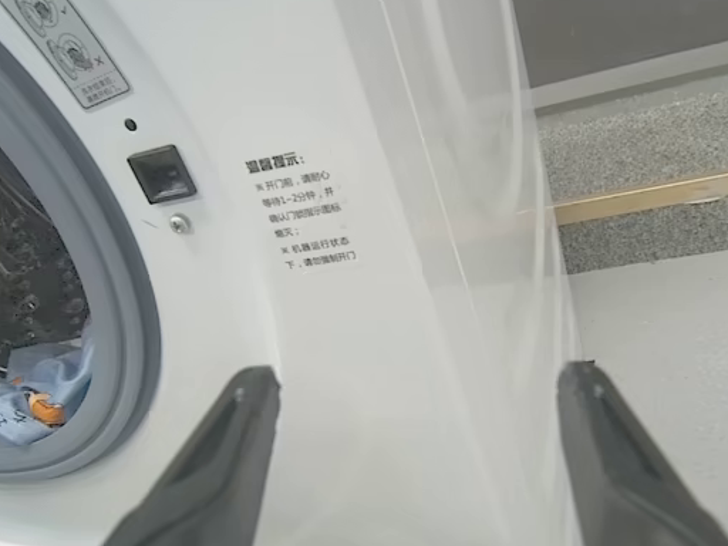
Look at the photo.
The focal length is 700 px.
Question: Camera distance of the spot at (154, 434)?
Answer: about 39.6 cm

Question: From this vantage point, how far off is the spot at (595, 174)?
Answer: about 96.5 cm

Question: Which object, the spot at (666, 249) or the spot at (256, 157), has more distance to the camera?
Answer: the spot at (666, 249)

Question: Which has the larger depth value, the spot at (720, 87) or the spot at (403, 2)?
Answer: the spot at (720, 87)

Question: So how far away from us is the spot at (262, 87) in this picture?
Answer: about 24.3 cm

Question: Give the 3D distance separating the spot at (666, 249) and the spot at (720, 87).
Answer: about 32.7 cm

Question: If you measured straight from the spot at (154, 434) to the spot at (262, 87) with a ruler, what would you get?
Answer: about 23.1 cm

